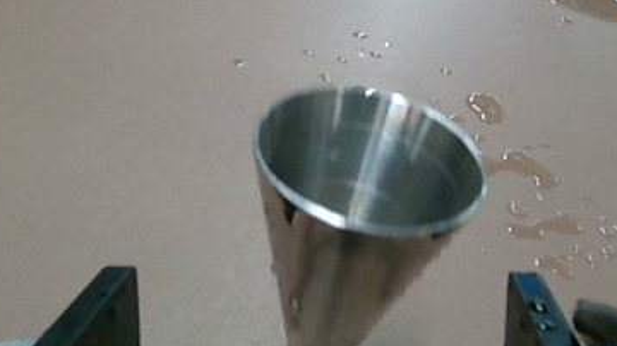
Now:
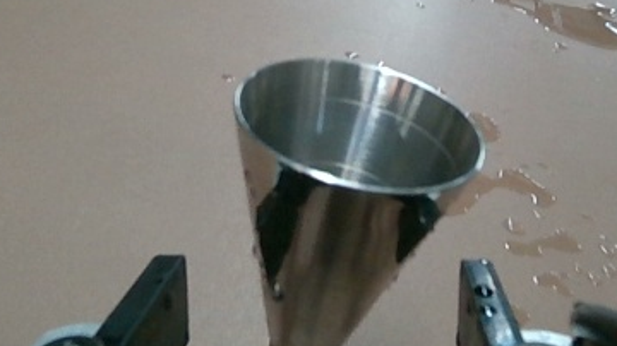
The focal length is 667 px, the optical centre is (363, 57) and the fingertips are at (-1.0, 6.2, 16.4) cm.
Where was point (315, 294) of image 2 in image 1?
[329, 311]
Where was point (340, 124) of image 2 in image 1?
[352, 146]
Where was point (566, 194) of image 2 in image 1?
[568, 175]
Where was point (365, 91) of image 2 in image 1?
[377, 117]
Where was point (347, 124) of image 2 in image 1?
[359, 146]
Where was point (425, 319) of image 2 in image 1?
[430, 302]
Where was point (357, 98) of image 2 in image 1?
[368, 122]
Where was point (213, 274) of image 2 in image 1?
[230, 262]
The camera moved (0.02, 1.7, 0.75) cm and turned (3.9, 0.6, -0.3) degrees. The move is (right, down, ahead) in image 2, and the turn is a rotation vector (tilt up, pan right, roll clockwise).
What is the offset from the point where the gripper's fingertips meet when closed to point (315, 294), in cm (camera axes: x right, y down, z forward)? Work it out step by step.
Match in image 1: (329, 311)
Lens distortion: small
Without the rotation = (329, 311) rotated by (-3.9, -0.6, 0.3) degrees = (319, 364)
Shift in y = 364 − 294 = 70 px
Pixels from centre = 364 − 57 = 307 px
Depth = (focal length × move down − pixels from centre × move ahead) / shift = (667 × 1.7 − 307 × 0.75) / 70 = (1133.9 − 230.25) / 70 = 903.65 / 70 = 12.9 cm
Right of the camera = (x − centre x) × depth / focal length = (315 − 363) × 12.9 / 667 = -0.9 cm
Down from the camera = (y − centre y) × depth / focal length = (294 − 57) × 12.9 / 667 = 4.6 cm
From the fingertips = (right, down, depth) − fingertips = (-0.9, 4.6, 12.9) − (-1.0, 6.2, 16.4) = (0.1, -1.6, -3.5) cm
Between the fingers? no
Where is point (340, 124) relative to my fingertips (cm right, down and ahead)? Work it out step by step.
Match in image 1: (352, 146)
Lens distortion: small
Without the rotation = (352, 146) rotated by (-3.9, -0.6, 0.3) degrees = (344, 193)
Shift in y = 193 − 124 = 69 px
Pixels from centre = 193 − 57 = 136 px
Depth = (focal length × move down − pixels from centre × move ahead) / shift = (667 × 1.7 − 136 × 0.75) / 69 = (1133.9 − 102) / 69 = 1031.9 / 69 = 15.0 cm
Right of the camera = (x − centre x) × depth / focal length = (340 − 363) × 15.0 / 667 = -0.5 cm
Down from the camera = (y − centre y) × depth / focal length = (124 − 57) × 15.0 / 667 = 1.5 cm
From the fingertips = (right, down, depth) − fingertips = (-0.5, 1.5, 15.0) − (-1.0, 6.2, 16.4) = (0.5, -4.7, -1.4) cm
Between the fingers? no
